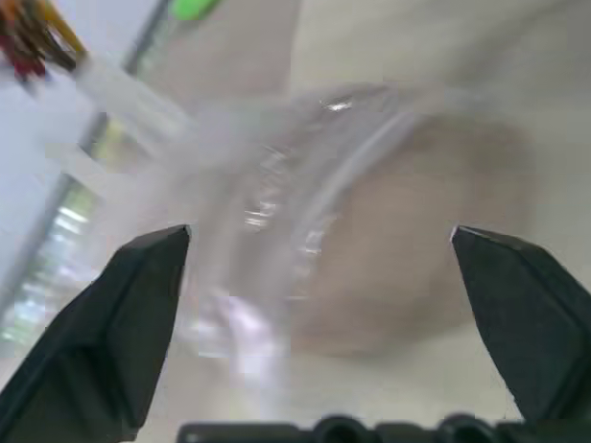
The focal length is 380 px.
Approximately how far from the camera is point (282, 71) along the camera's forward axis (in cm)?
32.0

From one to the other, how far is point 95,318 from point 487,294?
0.083 meters

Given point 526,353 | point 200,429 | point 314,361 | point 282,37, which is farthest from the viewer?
point 282,37

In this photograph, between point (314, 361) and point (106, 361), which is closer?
point (106, 361)

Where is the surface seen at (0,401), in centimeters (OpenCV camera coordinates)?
(-4.3, 2.6, 5.3)

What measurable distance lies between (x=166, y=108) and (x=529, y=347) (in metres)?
0.369

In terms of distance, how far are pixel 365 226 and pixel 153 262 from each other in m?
0.150

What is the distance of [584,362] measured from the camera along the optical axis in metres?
0.061

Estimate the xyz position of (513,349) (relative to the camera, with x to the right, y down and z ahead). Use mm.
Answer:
(45, 27, 78)

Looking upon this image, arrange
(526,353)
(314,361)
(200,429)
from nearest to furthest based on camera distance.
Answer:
(200,429) → (526,353) → (314,361)

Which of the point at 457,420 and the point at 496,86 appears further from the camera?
the point at 496,86

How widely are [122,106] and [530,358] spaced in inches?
14.87

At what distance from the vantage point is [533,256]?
0.078 metres

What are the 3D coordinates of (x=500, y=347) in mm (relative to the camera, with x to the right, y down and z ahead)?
(45, 28, 83)

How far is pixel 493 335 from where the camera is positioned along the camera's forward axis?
0.279ft

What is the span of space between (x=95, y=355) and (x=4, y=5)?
357 millimetres

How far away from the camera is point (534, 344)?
72mm

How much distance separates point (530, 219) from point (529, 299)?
0.390ft

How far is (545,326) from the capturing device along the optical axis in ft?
0.226

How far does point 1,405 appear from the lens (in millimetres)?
53

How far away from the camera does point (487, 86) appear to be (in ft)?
0.698

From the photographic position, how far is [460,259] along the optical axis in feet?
0.337
